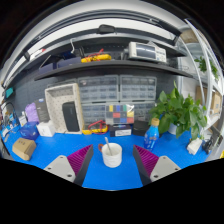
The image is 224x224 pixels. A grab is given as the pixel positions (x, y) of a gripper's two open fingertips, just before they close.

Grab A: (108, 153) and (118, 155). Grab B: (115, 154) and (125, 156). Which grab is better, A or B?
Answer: B

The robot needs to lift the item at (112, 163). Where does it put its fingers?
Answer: [[101, 154], [122, 152]]

